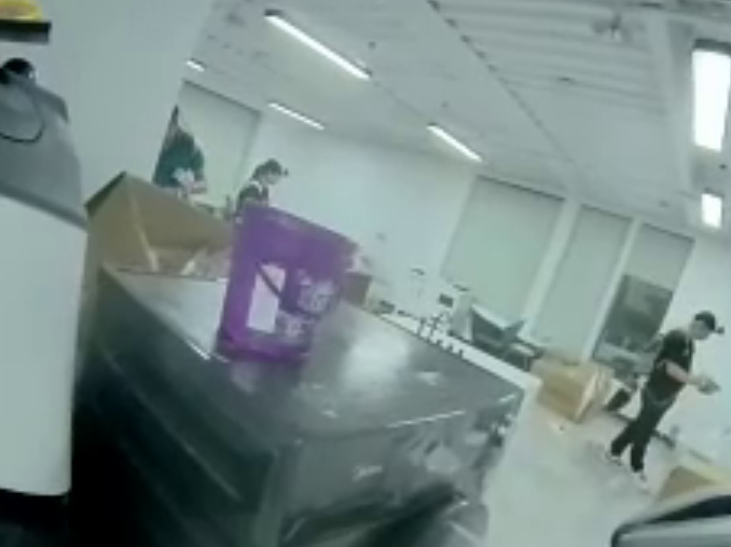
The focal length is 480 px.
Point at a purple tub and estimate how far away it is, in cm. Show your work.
Location: (289, 267)
Edges: (231, 271), (332, 305)
Apparent size = √((332 - 231)² + (305 - 271)²) = 107 px
True size ≈ 14.0 cm
Depth = focal length · true size / apparent size = 480 · 14.0 / 107 = 62.8 cm
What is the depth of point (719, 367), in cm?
444.7
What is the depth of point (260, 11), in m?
4.121
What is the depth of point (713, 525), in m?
0.239
